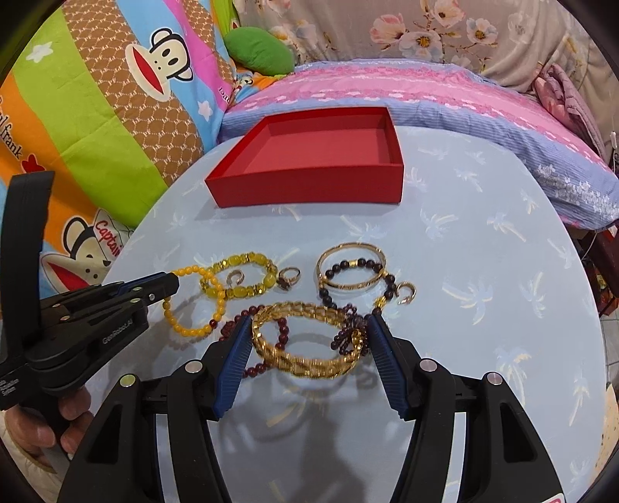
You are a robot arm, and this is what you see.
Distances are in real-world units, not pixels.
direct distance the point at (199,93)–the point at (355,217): 20.3 inches.
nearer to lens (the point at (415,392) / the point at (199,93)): The point at (415,392).
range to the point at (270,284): 8.5 inches.
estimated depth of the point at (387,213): 9.7 inches.
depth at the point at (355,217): 9.9 inches.
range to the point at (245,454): 5.0 inches.
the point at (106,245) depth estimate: 12.5 inches.
